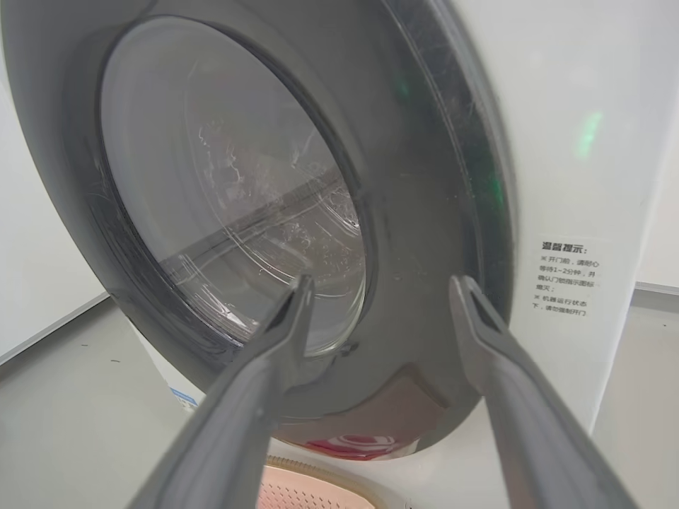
how far pixel (160,254) from pixel (556,341)
Answer in inches.

14.7 in

Tell me: pixel (650,100) or pixel (556,341), which is nearer the camera?

pixel (650,100)

Please determine how far apart pixel (650,100) and pixel (99,220) are. Answer in inches.

17.3 in

I'd like the distance from the camera to pixel (160,254). Answer in inches.

15.1 in

which is deeper pixel (518,22) or pixel (99,220)

pixel (99,220)

the camera and pixel (172,408) less than 20 in apart? (Y/N)

N

Could you estimate how far pixel (27,451) is from the camera? Answer in inches.

27.1 in

